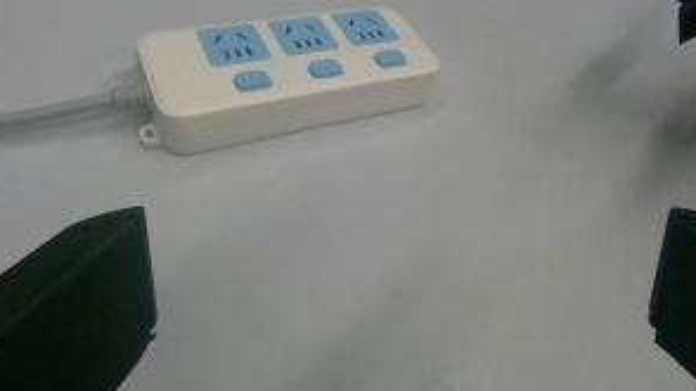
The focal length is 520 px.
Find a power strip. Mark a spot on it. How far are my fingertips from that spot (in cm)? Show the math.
Where the fingertips would meet: at (399, 224), depth ≈ 11.4 cm
Power strip: at (266, 77), depth ≈ 27.1 cm
Forward = object depth − fingertip depth = 27.1 − 11.4 = 15.7 cm
Right of the fingertips ≈ -5.6 cm
Down from the fingertips ≈ -6.7 cm
Distance = √(forward² + right² + down²) = √(15.7² + (-5.6)² + (-6.7)²) = 18.0 cm
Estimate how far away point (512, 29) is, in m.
0.41
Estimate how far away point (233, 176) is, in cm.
26.5
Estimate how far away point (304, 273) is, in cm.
23.8
